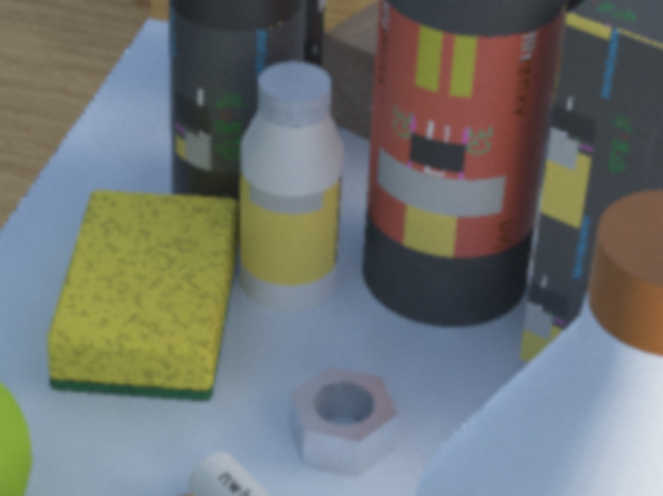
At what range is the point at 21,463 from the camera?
639 millimetres

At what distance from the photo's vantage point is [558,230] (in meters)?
0.708

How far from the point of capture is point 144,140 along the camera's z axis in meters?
0.875

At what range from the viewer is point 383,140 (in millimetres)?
735

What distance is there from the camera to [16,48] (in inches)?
105.41

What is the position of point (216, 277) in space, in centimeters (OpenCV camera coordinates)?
(-4.9, 1.2, 74.8)

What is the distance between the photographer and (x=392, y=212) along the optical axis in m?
0.749

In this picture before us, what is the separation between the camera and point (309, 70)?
0.734 metres

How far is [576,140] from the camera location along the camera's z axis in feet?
2.226

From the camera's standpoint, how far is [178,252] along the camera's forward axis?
0.760m
